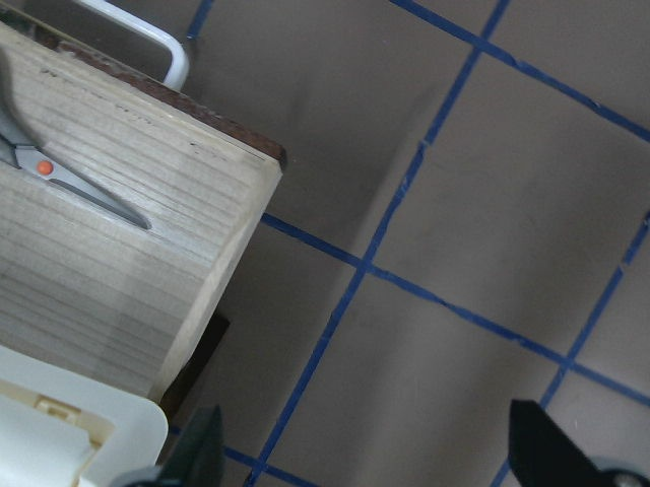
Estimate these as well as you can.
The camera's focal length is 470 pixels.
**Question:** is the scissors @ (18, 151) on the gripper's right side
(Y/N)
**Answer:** N

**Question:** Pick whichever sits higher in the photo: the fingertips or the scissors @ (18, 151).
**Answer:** the scissors @ (18, 151)

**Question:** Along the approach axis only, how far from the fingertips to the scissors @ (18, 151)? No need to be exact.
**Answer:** approx. 18 centimeters

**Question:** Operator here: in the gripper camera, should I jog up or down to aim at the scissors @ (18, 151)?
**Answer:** up

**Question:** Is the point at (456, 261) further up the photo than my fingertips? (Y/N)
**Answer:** Y

